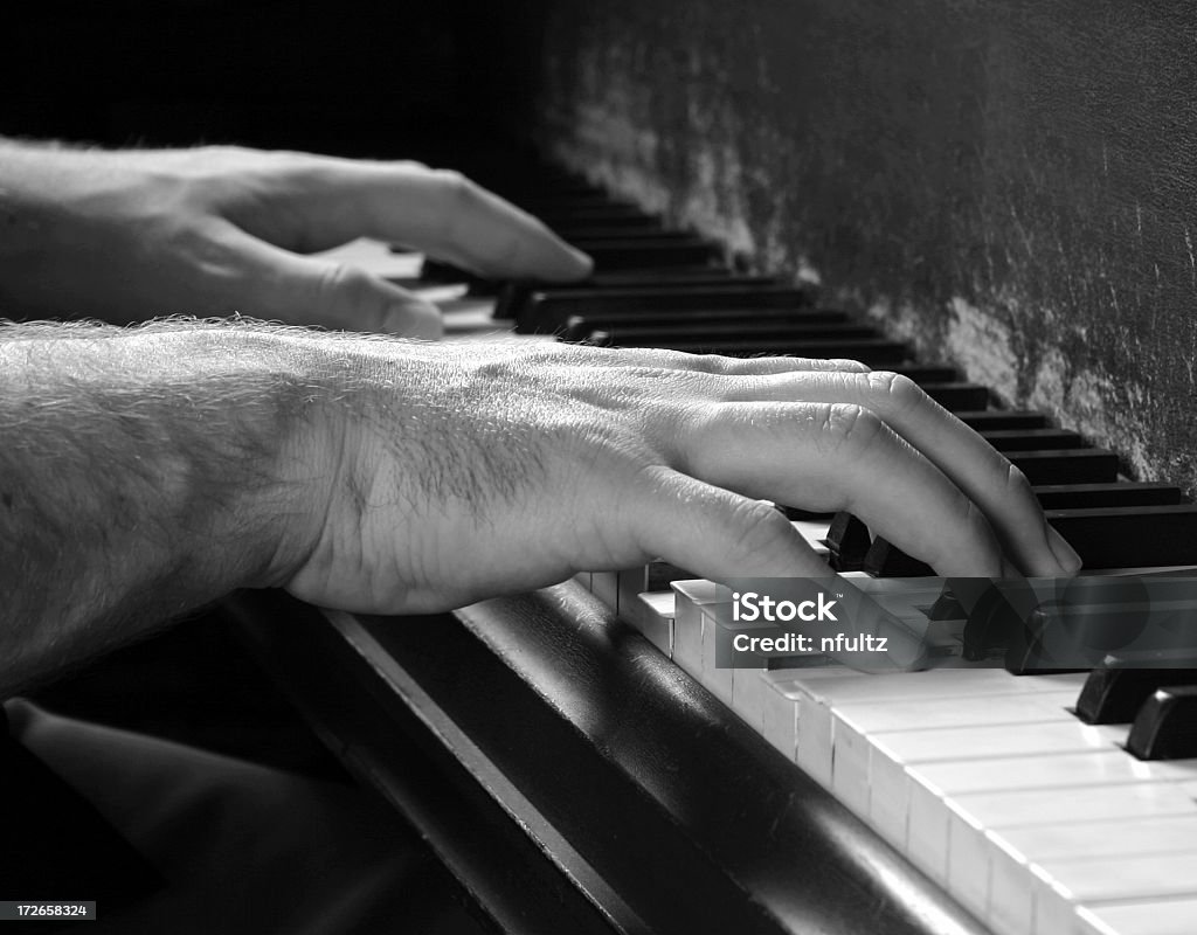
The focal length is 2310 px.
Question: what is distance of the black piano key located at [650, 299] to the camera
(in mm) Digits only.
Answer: 684

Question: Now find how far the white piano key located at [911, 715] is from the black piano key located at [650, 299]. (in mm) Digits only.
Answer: 295

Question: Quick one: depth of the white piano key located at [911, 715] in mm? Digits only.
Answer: 407

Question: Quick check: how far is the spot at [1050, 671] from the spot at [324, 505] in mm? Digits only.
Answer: 151

